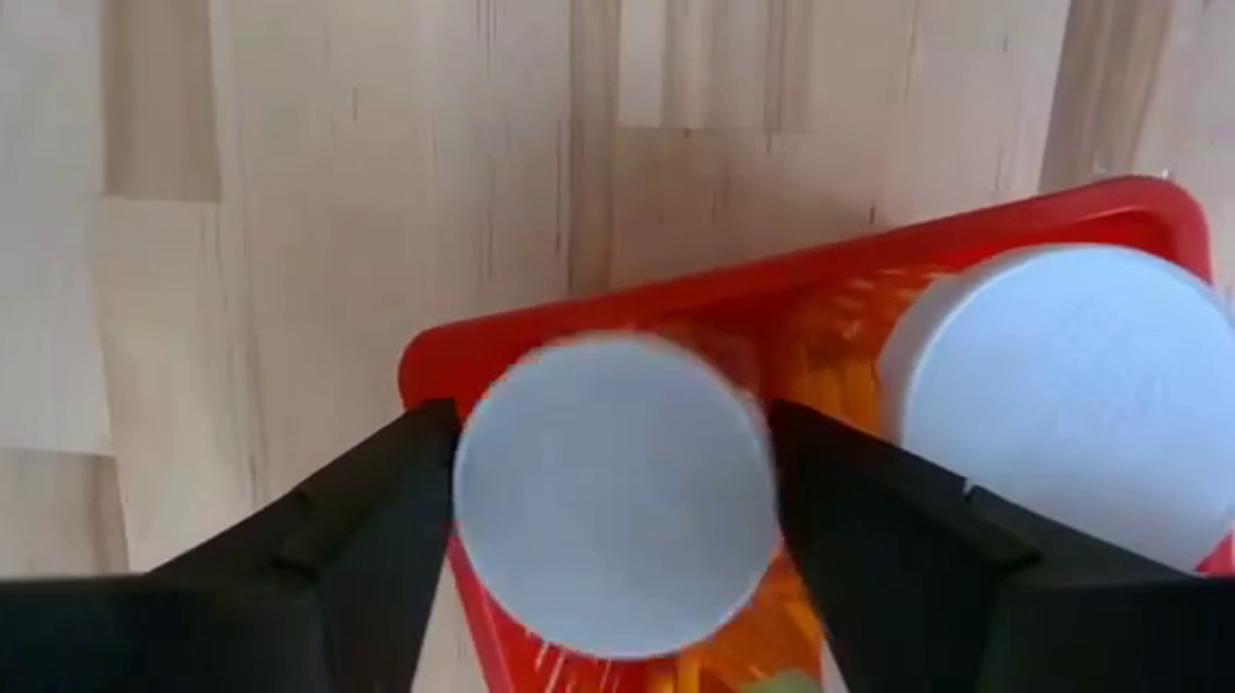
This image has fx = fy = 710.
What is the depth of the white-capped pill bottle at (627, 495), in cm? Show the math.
Actual size ≈ 4.0 cm
Edge pixels: (453, 510), (775, 483)
Size in pixels = sqrt((775 - 453)^2 + (510 - 483)^2) = 323 px
Depth = focal length * actual size / size in pixels = 710 * 4.0 / 323 = 8.8 cm
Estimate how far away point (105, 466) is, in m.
0.191
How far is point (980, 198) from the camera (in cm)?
14.7
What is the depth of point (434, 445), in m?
0.089
